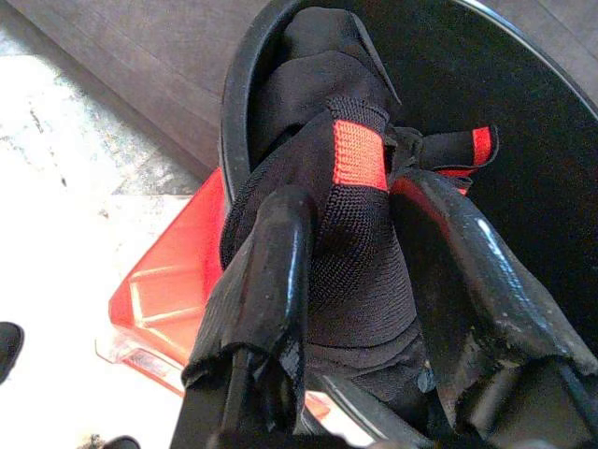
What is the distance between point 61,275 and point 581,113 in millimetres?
806

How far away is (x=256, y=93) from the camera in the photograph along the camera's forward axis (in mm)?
187

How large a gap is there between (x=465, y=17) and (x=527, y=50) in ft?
0.185

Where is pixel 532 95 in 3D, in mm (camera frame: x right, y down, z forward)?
(190, -102, 306)

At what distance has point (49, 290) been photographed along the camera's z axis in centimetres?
68.5

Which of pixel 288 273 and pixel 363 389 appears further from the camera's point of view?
pixel 363 389

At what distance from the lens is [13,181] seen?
2.429ft

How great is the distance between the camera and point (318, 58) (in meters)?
0.187

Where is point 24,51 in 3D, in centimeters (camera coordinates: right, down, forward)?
(-62.2, -37.9, 84.4)

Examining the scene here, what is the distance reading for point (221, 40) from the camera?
21.60 inches

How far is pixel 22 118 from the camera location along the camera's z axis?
0.793 metres

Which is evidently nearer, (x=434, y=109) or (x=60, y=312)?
(x=434, y=109)

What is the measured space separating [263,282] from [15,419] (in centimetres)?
76.3

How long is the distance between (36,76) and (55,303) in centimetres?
51.9

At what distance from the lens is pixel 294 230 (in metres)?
0.074

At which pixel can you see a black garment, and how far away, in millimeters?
(350, 235), 100 millimeters

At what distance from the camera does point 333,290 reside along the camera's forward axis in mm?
104
